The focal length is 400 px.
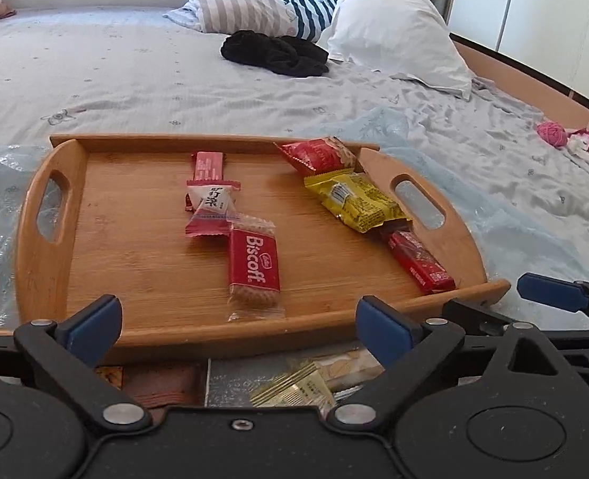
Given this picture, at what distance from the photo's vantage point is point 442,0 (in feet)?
5.298

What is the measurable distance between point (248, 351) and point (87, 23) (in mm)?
1165

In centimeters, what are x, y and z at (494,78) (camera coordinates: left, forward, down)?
(-82.8, 135.6, -61.6)

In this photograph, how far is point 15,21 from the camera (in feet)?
2.997

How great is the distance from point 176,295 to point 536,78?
4.980ft

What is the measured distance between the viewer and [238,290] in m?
0.248

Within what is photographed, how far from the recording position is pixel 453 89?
38.71 inches

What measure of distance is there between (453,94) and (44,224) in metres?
1.056

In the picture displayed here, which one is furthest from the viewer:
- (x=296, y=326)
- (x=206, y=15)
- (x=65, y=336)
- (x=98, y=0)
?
(x=98, y=0)

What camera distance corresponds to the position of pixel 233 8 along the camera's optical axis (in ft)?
3.329

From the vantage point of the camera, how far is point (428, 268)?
30.2cm

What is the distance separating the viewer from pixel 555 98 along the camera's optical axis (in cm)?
112.0

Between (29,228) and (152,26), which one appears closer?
(29,228)

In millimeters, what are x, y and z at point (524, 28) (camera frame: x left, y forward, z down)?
(-925, 1184, -772)

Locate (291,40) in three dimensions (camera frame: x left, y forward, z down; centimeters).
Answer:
(-0.2, 85.4, -46.9)

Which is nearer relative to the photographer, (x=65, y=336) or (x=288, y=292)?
(x=65, y=336)

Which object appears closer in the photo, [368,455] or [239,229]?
[368,455]

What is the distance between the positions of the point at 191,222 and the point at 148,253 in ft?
0.127

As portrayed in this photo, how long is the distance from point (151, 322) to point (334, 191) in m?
0.204

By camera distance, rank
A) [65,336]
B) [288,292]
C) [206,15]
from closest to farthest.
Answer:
1. [65,336]
2. [288,292]
3. [206,15]

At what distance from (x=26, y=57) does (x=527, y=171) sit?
100.1 cm

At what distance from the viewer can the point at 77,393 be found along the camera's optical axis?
62mm

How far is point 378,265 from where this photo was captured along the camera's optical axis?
0.318 meters
